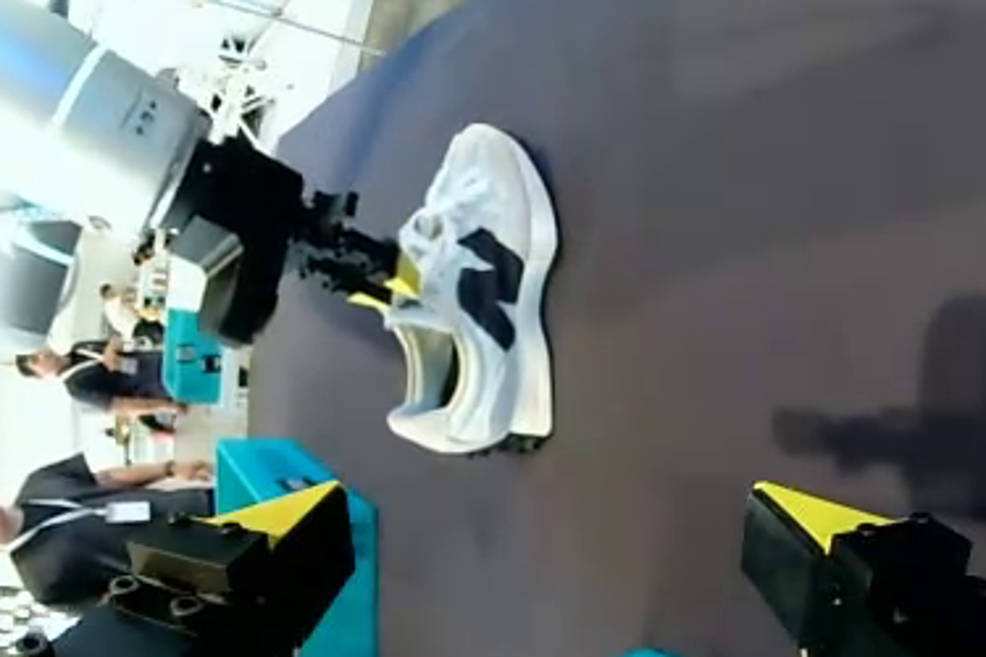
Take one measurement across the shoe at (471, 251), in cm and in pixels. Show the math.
Physical size ≈ 27.2 cm
Edge pixels: (465, 453), (475, 128)
Apparent size = sqrt((475 - 465)^2 + (453 - 128)^2) = 325 px
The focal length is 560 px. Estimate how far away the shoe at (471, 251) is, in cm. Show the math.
Depth = focal length * physical size / apparent size = 560 * 27.2 / 325 = 46.9 cm
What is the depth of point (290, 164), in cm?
106.6
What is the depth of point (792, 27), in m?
0.33
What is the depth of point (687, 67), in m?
0.39
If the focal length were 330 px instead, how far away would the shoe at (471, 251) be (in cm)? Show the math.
Depth = focal length * physical size / apparent size = 330 * 27.2 / 325 = 27.6 cm
